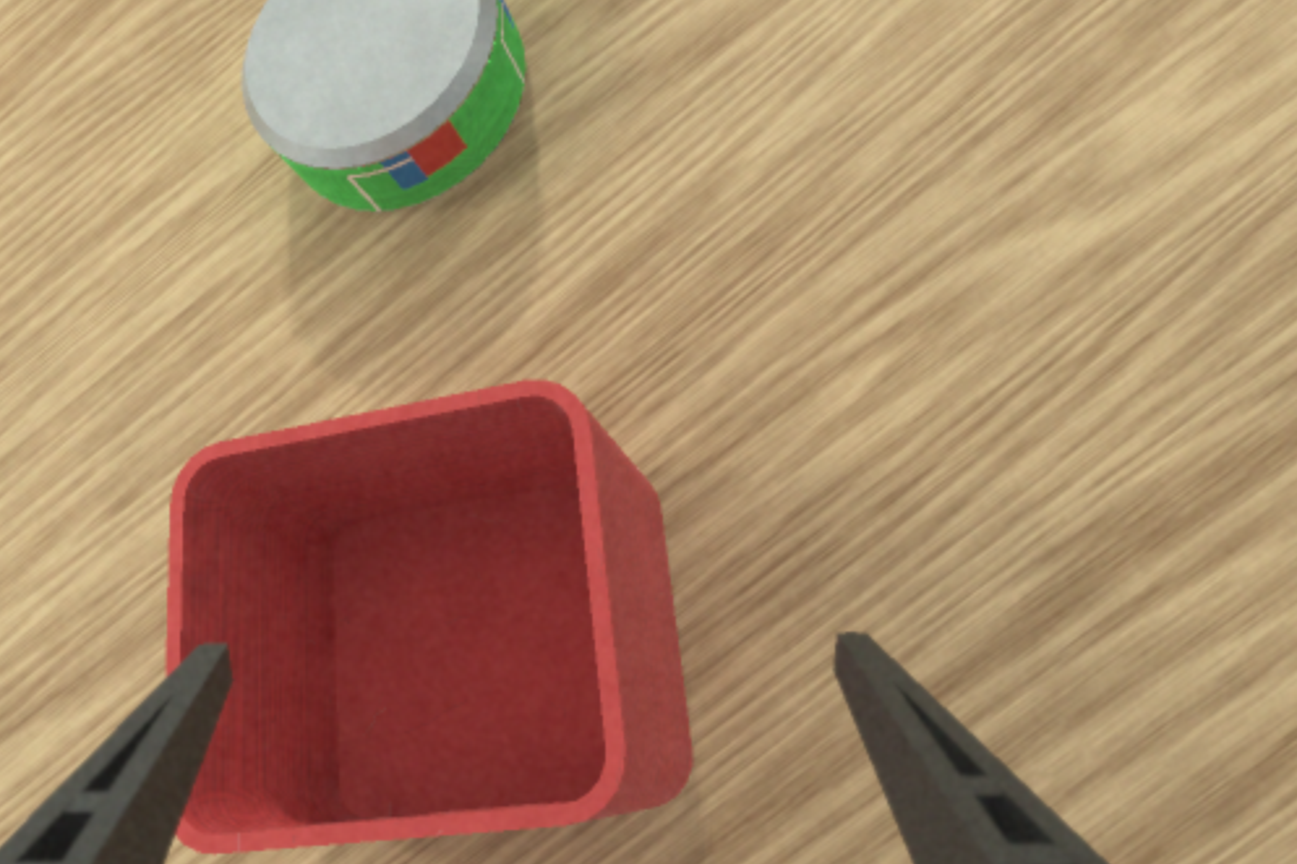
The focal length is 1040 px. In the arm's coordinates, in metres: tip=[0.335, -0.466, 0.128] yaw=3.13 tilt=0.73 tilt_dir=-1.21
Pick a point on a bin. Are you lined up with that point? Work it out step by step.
Bin: pixel (426, 625)
Where the gripper would land if lowered vertically: (731, 715)
Gap right in the image ≈ -0.080 m
Gap up in the image ≈ 0.027 m
Image right, in the arm's axes = (cos(yaw), sin(yaw)) = (cos(3.13), sin(3.13)) = (-1.000, 0.012)
Image up, in the arm's axes = (-sin(yaw), cos(yaw)) = (-0.012, -1.000)
Move = gap right × image right + gap up × image up = -0.080 × (-1.000, 0.012) + 0.027 × (-0.012, -1.000) = (0.080, -0.028) m
Target = tip + move = (0.335, -0.466) + (0.080, -0.028) = (0.415, -0.494) m
Distance to move = √(0.080² + (-0.028)²) = 0.085 m
Lined up (within 0.02 m)? 0.085 ≥ 0.02, so no
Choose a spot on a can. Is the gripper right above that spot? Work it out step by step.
Can: pixel (384, 66)
Where the gripper would land if lowered vertically: (731, 715)
Gap right in the image ≈ -0.082 m
Gap up in the image ≈ 0.185 m
Image right, in the arm's axes = (cos(yaw), sin(yaw)) = (cos(3.13), sin(3.13)) = (-1.000, 0.012)
Image up, in the arm's axes = (-sin(yaw), cos(yaw)) = (-0.012, -1.000)
Move = gap right × image right + gap up × image up = -0.082 × (-1.000, 0.012) + 0.185 × (-0.012, -1.000) = (0.080, -0.186) m
Target = tip + move = (0.335, -0.466) + (0.080, -0.186) = (0.415, -0.652) m
Distance to move = √(0.080² + (-0.186)²) = 0.202 m
Lined up (within 0.02 m)? 0.202 ≥ 0.02, so no
